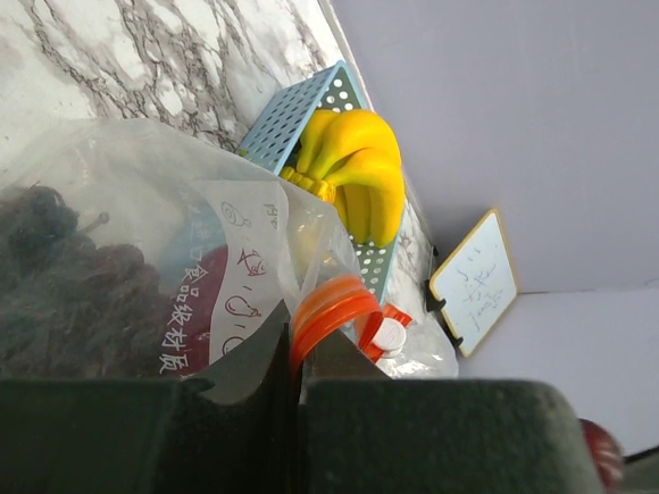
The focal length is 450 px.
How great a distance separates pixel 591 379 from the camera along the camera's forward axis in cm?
87.6

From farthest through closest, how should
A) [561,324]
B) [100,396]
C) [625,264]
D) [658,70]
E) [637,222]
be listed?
[561,324]
[625,264]
[637,222]
[658,70]
[100,396]

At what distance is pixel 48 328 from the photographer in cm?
22.9

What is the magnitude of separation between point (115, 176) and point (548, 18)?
0.592 metres

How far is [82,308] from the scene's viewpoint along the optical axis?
0.762 feet

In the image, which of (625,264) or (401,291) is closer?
(401,291)

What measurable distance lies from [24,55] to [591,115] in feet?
2.371

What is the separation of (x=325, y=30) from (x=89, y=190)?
0.458m

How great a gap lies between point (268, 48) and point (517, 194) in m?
0.558

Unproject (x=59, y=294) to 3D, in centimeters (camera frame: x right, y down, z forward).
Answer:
(-14.7, 2.6, 23.9)

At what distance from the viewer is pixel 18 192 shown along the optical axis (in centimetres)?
24.6

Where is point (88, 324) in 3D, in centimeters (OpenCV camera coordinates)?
(-12.4, 4.0, 22.6)

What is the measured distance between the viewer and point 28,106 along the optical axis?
26.0 centimetres

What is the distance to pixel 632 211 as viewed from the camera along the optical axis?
0.798 meters

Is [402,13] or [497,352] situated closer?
[402,13]

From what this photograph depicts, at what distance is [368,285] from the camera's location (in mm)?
504

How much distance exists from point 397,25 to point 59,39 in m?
0.500

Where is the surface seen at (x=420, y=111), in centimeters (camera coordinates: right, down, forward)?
(15.5, -22.9, 75.5)

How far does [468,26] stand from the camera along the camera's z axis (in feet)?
2.059

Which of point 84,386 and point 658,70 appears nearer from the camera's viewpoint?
point 84,386

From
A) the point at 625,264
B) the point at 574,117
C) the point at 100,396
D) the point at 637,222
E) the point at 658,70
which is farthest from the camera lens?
the point at 625,264

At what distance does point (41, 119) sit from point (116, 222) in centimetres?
7.8

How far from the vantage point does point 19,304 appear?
0.762ft
